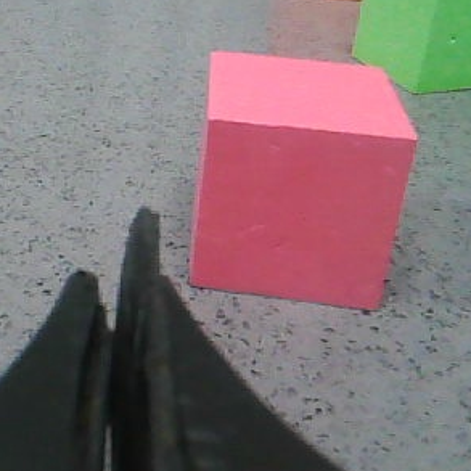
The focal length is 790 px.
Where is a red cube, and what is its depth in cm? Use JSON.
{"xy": [301, 177], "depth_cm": 23.4}
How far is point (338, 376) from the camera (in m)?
0.222
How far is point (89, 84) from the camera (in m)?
0.408
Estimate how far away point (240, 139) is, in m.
0.231
